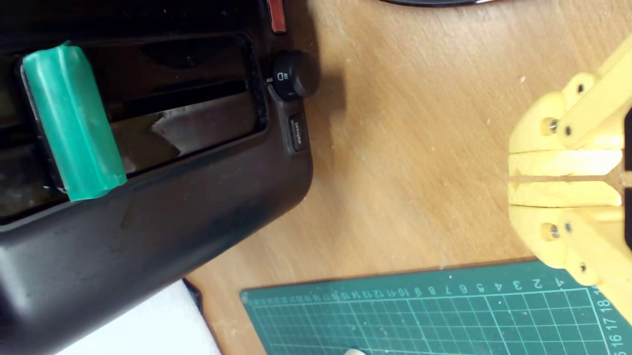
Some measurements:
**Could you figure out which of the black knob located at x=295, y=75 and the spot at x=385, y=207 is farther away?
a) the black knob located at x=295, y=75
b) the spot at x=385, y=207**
b) the spot at x=385, y=207

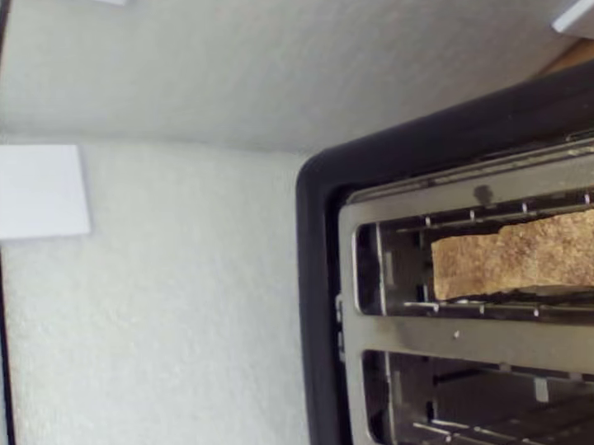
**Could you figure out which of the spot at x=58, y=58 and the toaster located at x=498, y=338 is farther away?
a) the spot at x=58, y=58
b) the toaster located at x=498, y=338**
a) the spot at x=58, y=58

